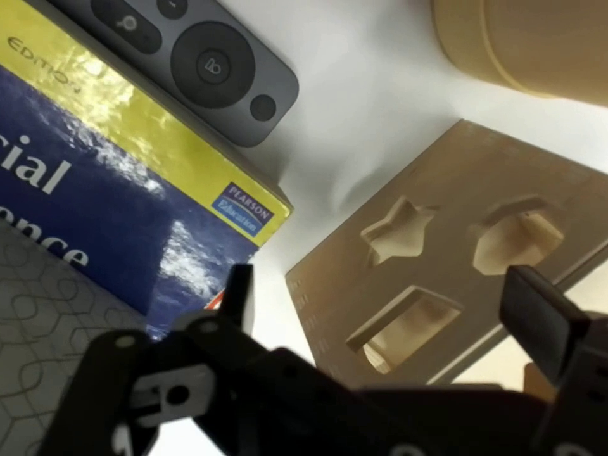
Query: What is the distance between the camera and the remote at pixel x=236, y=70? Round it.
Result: 22 centimeters.
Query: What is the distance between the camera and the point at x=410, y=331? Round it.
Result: 20 centimeters.
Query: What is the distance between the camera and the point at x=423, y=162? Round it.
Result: 26 centimeters.
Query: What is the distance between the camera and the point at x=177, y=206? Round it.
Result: 20 centimeters.
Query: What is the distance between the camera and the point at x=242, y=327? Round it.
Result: 13 centimeters.
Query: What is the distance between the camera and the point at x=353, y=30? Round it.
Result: 23 centimeters.
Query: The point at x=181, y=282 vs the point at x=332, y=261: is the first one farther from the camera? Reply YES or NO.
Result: NO.
